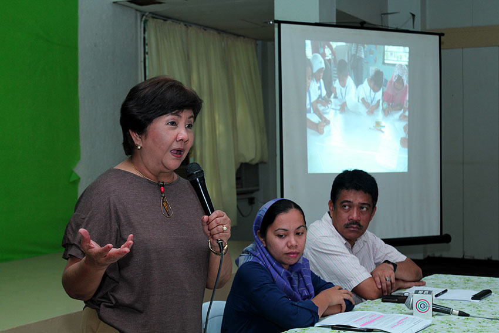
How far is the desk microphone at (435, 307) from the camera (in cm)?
176.9
